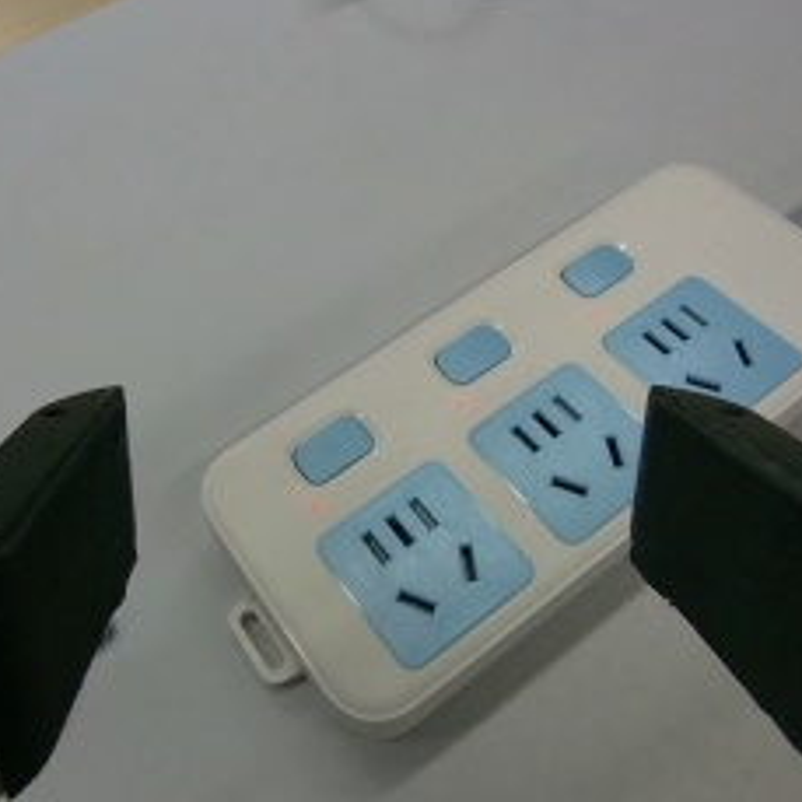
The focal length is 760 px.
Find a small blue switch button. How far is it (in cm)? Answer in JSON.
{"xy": [337, 443], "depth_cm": 17.8}
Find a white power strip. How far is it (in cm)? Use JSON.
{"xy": [415, 502], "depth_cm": 16.9}
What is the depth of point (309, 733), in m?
0.172
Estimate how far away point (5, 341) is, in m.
0.241
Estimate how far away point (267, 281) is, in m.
0.245
